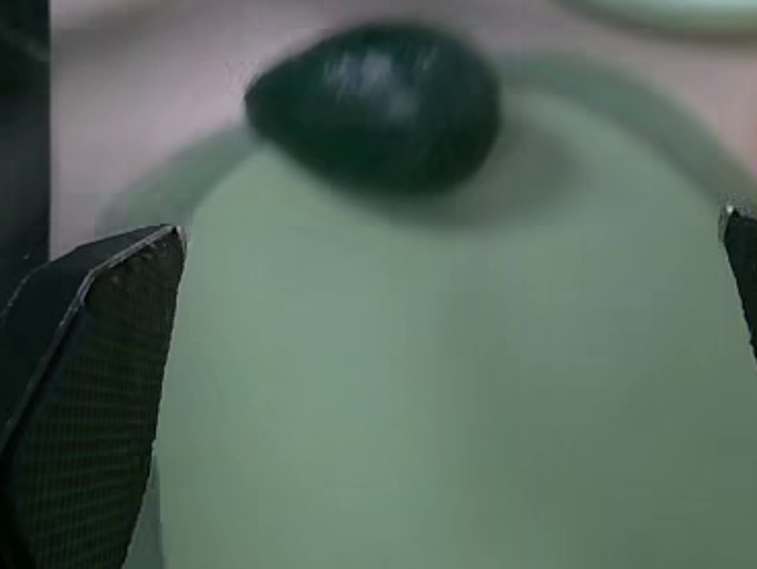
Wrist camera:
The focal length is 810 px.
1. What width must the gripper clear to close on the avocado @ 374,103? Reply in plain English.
The span of the avocado @ 374,103 from edge to edge is 51 millimeters.
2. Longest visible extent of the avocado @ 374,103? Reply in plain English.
In real life, the avocado @ 374,103 is about 79 millimeters long.
